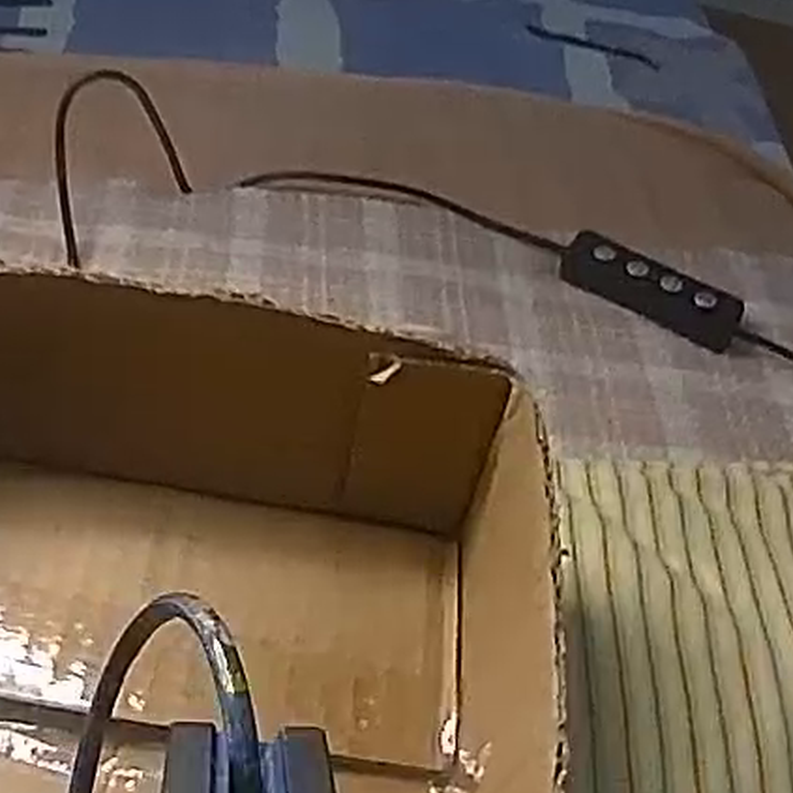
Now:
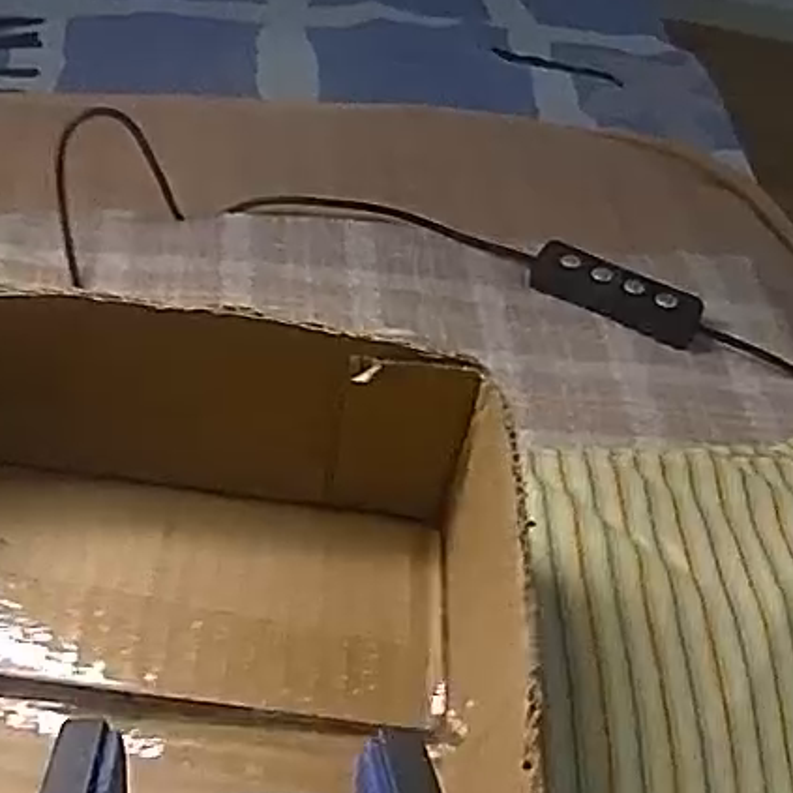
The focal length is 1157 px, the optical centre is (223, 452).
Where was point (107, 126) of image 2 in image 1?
[113, 90]
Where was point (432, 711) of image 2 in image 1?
[443, 747]
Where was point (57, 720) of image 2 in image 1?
[36, 742]
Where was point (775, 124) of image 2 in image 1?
out of view
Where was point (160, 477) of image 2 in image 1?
[154, 475]
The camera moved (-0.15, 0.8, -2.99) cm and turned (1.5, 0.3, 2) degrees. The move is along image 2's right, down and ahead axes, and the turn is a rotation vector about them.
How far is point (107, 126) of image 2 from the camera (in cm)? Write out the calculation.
Same point in image 1: (113, 90)
Lens distortion: too large to triangulate
Estimated depth ≈ 52.2 cm
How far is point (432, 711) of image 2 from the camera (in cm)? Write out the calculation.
Same point in image 1: (443, 747)
Lens distortion: too large to triangulate
Estimated depth ≈ 28.8 cm
